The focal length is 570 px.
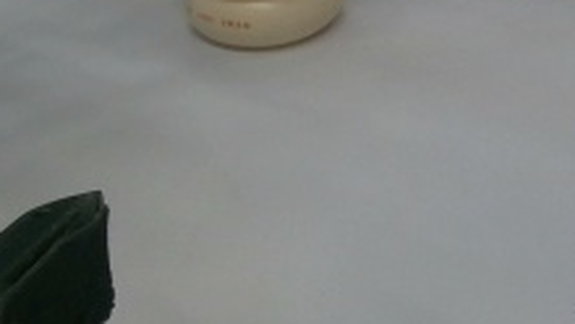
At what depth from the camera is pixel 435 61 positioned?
0.327 metres

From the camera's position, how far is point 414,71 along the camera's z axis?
0.319 meters

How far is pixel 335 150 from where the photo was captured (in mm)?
271

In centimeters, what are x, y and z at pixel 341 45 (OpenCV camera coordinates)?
(3.2, -7.0, 34.8)

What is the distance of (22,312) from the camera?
6.6cm

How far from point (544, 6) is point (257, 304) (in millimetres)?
286

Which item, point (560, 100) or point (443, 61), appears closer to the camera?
point (560, 100)

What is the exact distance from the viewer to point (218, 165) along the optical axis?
0.268 meters

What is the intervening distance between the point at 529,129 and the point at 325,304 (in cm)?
14.0

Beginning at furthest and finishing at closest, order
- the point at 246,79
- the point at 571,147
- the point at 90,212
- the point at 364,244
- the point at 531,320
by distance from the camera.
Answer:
the point at 246,79, the point at 571,147, the point at 364,244, the point at 531,320, the point at 90,212

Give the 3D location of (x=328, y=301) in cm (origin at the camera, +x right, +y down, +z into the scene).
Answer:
(1.5, 5.1, 20.3)

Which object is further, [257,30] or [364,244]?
[257,30]

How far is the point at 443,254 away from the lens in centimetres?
21.6

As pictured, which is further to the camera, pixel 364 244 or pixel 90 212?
pixel 364 244

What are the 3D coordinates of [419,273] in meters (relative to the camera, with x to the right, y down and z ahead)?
(0.049, 0.042, 0.210)

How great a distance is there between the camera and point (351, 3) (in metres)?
0.391

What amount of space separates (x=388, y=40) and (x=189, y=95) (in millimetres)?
125

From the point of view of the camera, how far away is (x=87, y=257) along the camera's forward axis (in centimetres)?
8.2

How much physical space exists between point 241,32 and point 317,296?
18.6cm

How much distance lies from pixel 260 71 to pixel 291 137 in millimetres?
67

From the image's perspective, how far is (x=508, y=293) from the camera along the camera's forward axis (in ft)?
0.654

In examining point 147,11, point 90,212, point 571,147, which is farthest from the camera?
point 147,11

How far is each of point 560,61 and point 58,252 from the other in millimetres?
310
